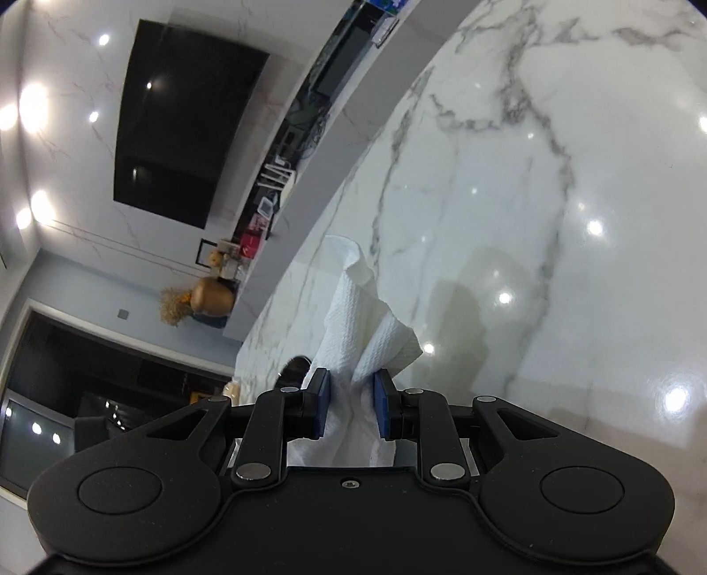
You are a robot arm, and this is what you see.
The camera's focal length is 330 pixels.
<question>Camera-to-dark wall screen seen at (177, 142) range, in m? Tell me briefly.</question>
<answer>It's roughly 1.49 m from the lens.</answer>
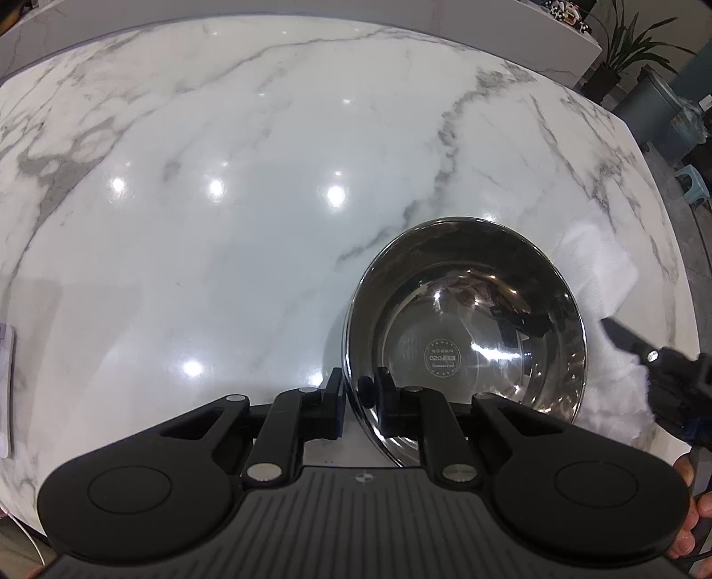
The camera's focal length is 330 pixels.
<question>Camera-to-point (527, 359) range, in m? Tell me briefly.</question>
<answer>It's roughly 0.18 m from the lens.</answer>
